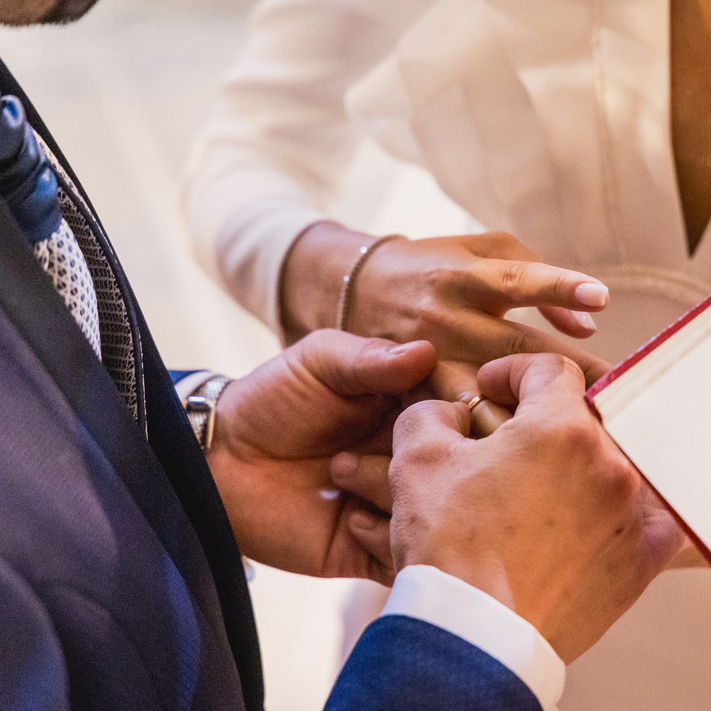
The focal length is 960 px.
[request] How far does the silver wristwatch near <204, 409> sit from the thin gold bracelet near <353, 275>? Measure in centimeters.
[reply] Around 9.9 centimeters, point to point.
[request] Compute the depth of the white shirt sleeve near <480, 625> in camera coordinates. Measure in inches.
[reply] Roughly 12.6 inches.
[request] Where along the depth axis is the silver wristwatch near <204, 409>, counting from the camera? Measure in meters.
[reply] Close to 0.472 meters.
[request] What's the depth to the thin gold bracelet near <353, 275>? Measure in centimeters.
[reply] Close to 49.1 centimeters.
